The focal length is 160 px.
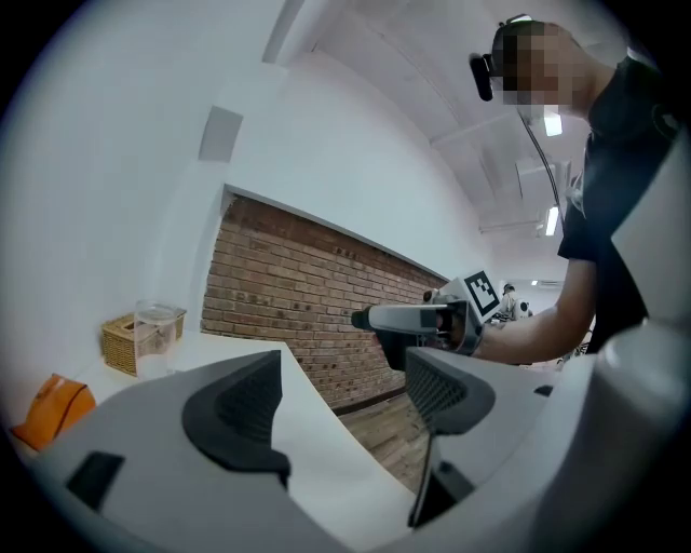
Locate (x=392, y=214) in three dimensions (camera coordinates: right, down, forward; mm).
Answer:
(360, -460, 1154)

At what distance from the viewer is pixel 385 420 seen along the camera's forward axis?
3.566 ft

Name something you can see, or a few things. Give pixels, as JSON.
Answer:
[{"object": "cup", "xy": [158, 328]}]

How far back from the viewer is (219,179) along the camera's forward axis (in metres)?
0.525

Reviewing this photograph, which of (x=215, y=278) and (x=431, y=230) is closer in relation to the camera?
(x=215, y=278)

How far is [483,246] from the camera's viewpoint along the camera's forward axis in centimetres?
282.5

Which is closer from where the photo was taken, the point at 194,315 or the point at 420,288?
the point at 194,315

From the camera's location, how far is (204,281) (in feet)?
2.142

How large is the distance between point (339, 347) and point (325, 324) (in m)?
0.218

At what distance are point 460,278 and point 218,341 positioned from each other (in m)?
0.751

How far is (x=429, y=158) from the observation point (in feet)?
5.011

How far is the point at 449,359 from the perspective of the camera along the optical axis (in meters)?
0.064

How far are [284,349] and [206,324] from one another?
17.68 inches

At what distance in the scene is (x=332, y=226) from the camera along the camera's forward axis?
920 millimetres

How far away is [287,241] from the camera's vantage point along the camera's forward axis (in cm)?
88.4

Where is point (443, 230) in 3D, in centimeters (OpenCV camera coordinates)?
(111.1, -50.7, 163.9)

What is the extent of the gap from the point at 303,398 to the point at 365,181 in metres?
1.173

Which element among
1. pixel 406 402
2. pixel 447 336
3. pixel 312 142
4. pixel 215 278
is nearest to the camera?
pixel 447 336
